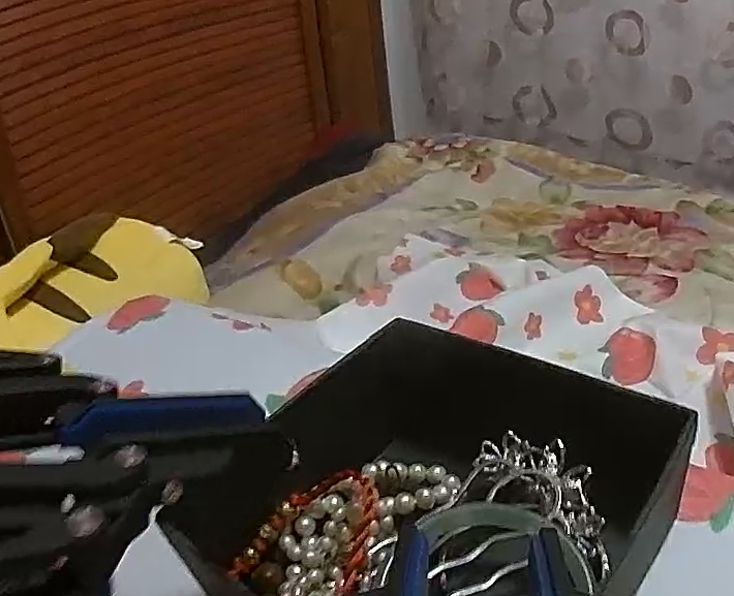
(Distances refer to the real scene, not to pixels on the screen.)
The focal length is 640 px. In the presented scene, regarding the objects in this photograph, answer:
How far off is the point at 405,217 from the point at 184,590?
937 millimetres

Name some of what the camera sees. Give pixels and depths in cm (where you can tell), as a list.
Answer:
- black square box [533,368]: 21.9 cm
- red beaded bracelet [270,523]
- louvred wardrobe [68,6]: 82.5 cm

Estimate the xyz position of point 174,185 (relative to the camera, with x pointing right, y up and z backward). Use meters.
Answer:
(-0.341, 0.202, -1.076)

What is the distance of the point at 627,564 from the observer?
14.7 cm

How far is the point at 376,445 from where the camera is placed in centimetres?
26.1

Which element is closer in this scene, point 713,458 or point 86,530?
point 86,530

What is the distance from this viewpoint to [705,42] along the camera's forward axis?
1.585m

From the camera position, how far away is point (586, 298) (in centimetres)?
80.9

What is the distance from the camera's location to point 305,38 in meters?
1.244

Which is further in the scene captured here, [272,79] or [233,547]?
[272,79]

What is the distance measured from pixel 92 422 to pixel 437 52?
2.229 metres

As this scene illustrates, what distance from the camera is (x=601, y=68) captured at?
1.827m

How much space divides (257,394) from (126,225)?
19.58 inches

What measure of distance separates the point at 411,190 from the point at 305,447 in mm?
1019

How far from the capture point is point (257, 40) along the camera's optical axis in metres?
1.152

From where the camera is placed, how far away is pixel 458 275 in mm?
892

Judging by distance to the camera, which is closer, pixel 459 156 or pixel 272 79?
pixel 272 79

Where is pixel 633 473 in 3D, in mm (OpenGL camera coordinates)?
(90, -59, -197)
